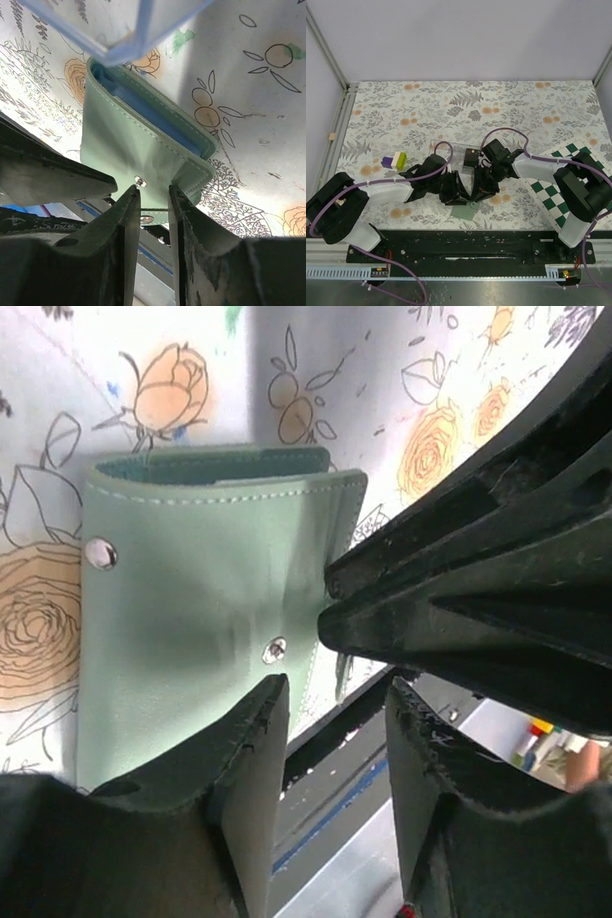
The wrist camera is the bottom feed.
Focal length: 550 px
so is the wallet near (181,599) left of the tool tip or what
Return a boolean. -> True
